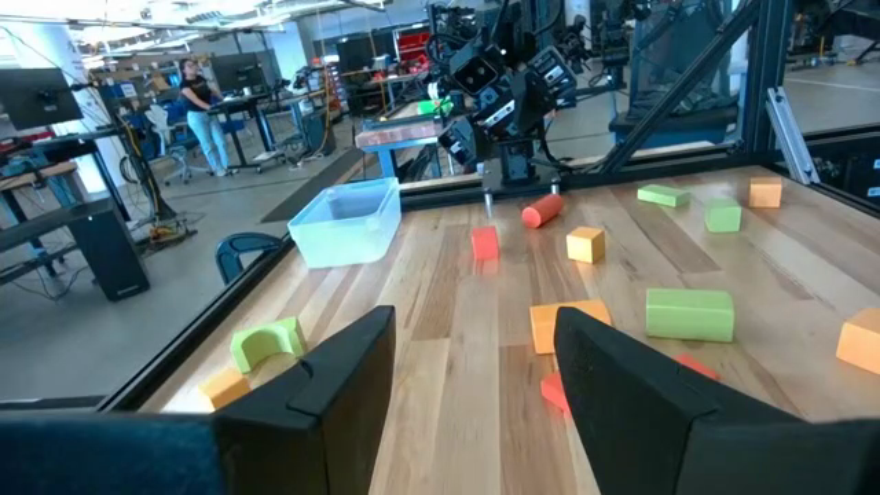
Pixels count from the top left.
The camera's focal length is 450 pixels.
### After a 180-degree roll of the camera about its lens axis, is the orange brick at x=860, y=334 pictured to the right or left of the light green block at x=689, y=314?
left

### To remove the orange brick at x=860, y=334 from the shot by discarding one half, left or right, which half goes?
right

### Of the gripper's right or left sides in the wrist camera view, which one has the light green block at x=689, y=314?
right

